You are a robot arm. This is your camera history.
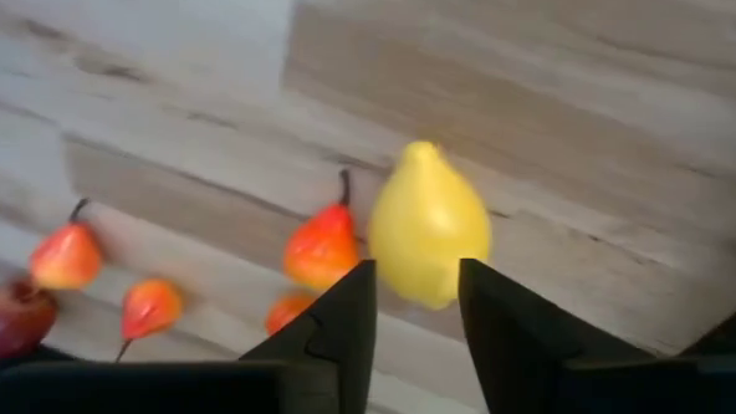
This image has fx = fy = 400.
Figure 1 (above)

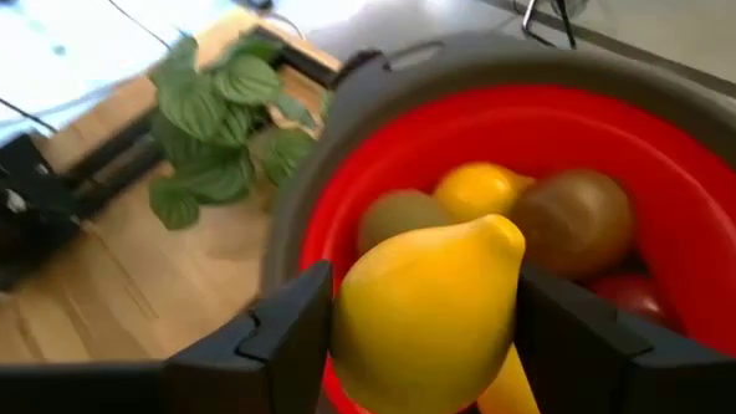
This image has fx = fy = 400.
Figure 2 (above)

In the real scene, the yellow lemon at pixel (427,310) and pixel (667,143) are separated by 152 millimeters, point to point.
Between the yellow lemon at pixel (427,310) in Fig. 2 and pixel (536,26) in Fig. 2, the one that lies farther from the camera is pixel (536,26) in Fig. 2.
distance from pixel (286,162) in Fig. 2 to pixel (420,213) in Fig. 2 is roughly 218 millimeters
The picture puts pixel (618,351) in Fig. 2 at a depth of 59 millimeters.
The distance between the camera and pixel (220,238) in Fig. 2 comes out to 429 millimeters.
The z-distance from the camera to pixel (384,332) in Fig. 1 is 219 millimeters.
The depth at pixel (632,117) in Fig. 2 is 175 millimeters.
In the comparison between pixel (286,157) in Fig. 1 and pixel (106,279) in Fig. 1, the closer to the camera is pixel (286,157) in Fig. 1.
